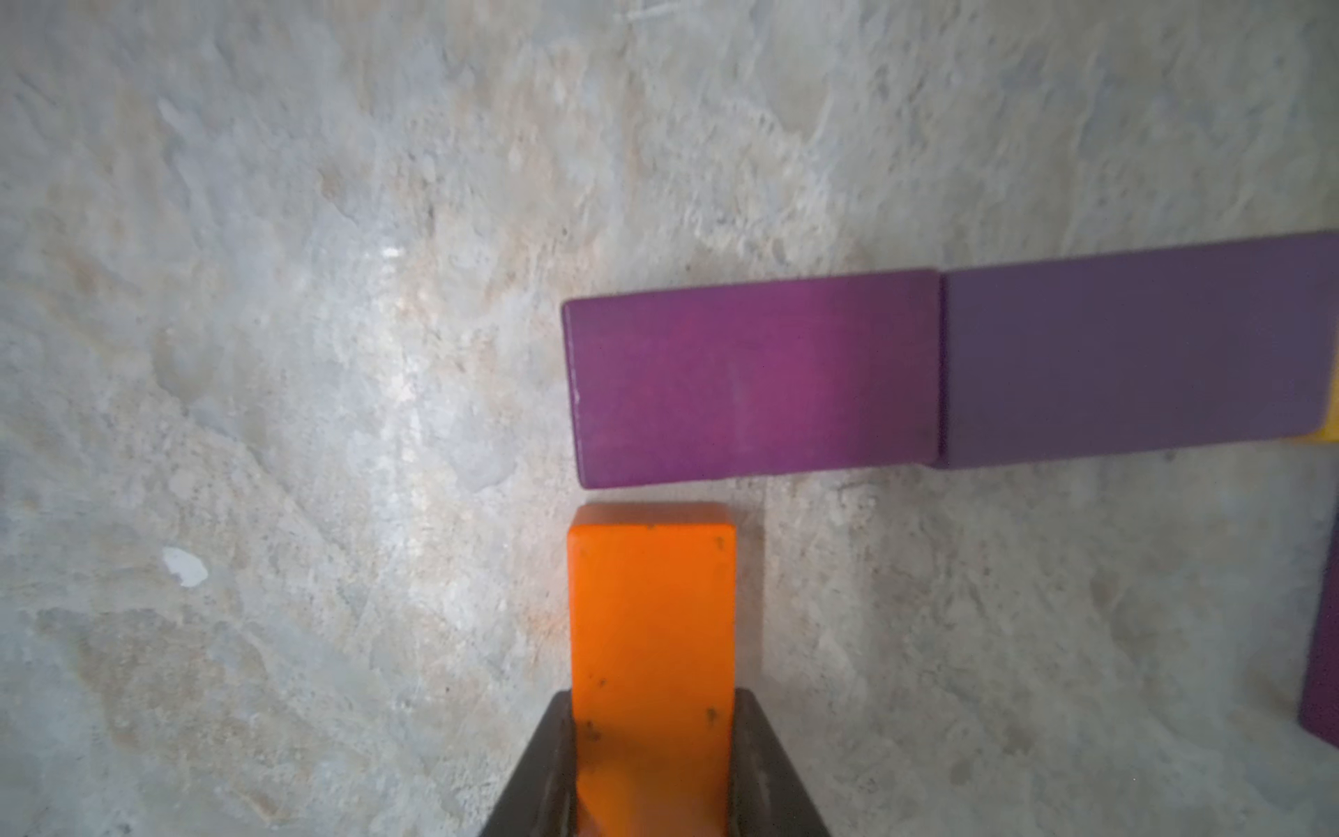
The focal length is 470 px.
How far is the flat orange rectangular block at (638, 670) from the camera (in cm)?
8.1
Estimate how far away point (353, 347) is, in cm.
9.3
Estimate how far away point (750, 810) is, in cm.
7.3
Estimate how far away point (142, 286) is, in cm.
9.1
